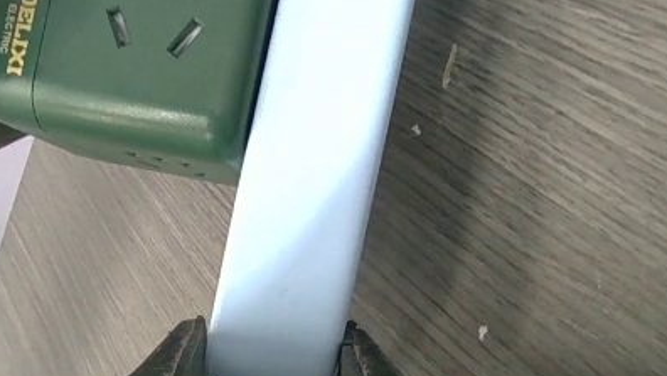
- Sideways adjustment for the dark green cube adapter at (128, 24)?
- left: 0.029 metres
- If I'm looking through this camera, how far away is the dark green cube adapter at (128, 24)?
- 0.129 metres
